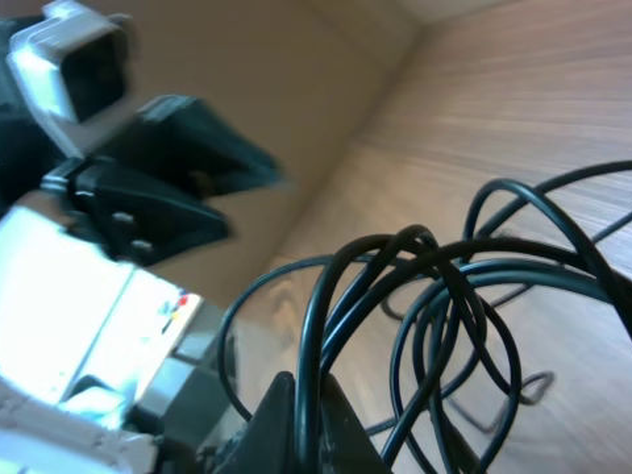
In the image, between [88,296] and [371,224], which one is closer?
[371,224]

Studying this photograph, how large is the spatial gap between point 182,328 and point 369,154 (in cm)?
167.0

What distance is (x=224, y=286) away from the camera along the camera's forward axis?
1.011 m

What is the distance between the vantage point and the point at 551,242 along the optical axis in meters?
0.364

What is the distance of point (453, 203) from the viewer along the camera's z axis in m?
0.511

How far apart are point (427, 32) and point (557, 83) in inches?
18.86

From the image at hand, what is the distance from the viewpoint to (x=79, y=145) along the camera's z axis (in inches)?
9.31

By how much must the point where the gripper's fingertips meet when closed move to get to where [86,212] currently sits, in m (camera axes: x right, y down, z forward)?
(-0.124, -0.048, 0.136)

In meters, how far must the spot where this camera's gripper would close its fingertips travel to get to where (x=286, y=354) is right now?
0.627

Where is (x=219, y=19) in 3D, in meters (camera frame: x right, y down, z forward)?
(-0.188, -0.423, 0.819)

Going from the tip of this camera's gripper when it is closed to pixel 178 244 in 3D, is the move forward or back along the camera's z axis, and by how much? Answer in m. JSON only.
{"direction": "forward", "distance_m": 0.135}

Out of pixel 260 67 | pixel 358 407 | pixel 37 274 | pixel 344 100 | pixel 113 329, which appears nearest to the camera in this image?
pixel 358 407

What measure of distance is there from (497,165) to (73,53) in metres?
0.421

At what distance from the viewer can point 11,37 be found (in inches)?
9.63

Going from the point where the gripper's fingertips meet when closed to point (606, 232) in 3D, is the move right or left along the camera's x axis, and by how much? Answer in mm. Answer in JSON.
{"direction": "right", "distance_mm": 222}

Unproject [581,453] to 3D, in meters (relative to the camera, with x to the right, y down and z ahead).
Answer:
(0.167, 0.136, 0.269)

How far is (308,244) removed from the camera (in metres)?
0.860

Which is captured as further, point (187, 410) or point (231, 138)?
point (187, 410)

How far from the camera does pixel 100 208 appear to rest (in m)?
0.221

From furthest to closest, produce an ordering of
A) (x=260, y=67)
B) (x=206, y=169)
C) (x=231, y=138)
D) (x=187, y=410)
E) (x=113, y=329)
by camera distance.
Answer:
(x=187, y=410) → (x=113, y=329) → (x=260, y=67) → (x=206, y=169) → (x=231, y=138)

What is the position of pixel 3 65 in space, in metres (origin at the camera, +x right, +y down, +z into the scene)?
(-0.191, -0.105, 0.255)

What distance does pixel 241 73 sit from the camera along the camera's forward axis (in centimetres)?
86.0

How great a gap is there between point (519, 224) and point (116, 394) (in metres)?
2.511

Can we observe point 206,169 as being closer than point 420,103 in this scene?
Yes

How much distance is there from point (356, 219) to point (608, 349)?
1.537ft

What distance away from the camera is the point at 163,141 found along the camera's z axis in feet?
0.834

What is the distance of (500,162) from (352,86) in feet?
1.695
